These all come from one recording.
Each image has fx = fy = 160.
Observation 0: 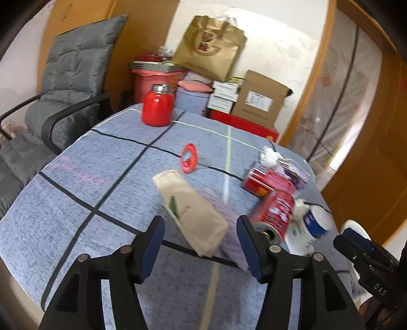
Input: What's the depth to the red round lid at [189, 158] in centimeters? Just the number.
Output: 24.6
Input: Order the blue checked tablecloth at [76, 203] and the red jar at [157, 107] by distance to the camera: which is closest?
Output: blue checked tablecloth
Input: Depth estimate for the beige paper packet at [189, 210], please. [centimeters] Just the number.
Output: 13.6
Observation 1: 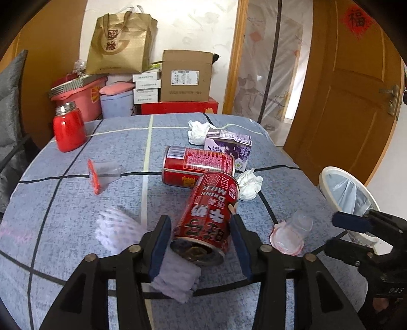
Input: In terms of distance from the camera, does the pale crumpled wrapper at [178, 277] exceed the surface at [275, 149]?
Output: no
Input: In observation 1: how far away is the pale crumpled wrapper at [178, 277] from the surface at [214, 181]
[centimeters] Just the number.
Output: 9.4
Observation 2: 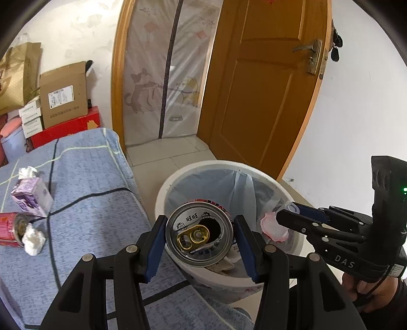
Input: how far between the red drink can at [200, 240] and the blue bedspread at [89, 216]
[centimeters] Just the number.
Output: 16.2
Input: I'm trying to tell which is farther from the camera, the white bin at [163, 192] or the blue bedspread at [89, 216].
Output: white bin
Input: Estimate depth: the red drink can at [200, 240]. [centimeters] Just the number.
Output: 10.4
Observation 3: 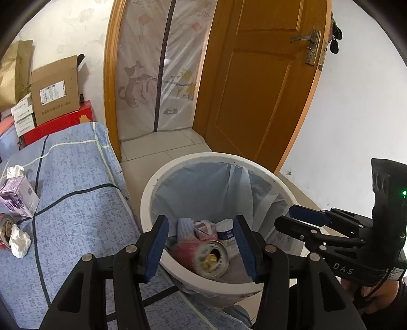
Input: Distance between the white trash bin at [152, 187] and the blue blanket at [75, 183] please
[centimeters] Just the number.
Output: 12.4
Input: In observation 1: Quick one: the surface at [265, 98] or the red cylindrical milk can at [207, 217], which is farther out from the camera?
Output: surface at [265, 98]
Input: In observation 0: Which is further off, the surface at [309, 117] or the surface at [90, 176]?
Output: surface at [309, 117]
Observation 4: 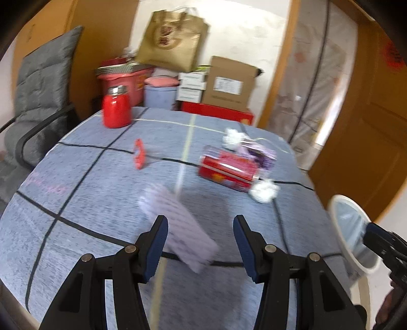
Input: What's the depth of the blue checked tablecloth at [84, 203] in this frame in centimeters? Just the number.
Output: 16.7
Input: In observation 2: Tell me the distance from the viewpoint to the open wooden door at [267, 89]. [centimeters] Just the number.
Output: 66.5
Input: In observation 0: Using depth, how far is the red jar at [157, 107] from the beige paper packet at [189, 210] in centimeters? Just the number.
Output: 29.8
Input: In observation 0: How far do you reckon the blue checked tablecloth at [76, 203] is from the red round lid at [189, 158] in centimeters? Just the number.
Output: 18.2
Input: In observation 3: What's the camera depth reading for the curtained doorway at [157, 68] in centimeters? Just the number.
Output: 95.4
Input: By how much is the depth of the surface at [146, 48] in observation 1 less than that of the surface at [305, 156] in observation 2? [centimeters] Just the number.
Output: 40.2
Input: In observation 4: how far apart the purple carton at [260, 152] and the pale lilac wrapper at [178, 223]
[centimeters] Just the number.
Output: 18.1
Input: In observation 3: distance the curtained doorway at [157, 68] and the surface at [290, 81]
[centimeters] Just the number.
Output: 95.2
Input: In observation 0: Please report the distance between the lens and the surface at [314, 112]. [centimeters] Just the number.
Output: 96.6
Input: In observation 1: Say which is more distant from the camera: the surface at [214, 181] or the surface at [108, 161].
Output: surface at [108, 161]
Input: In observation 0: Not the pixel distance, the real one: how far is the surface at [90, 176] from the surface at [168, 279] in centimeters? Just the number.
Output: 18.1
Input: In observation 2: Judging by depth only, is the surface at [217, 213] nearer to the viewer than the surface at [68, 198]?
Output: yes
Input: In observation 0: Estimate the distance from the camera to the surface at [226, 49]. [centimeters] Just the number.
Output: 53.7
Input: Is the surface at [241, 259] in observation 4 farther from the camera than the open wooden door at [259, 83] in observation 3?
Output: no
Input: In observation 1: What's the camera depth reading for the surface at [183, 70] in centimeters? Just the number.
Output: 59.7
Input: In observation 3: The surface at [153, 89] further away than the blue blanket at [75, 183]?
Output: yes
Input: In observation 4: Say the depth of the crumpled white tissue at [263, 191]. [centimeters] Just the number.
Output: 22.0
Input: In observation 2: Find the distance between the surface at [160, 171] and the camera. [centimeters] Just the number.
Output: 109.4
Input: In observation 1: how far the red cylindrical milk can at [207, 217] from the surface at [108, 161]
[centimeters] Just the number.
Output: 20.9
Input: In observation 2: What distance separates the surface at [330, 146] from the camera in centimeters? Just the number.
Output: 72.0
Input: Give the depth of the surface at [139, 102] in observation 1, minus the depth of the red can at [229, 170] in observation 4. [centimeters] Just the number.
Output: 43.7
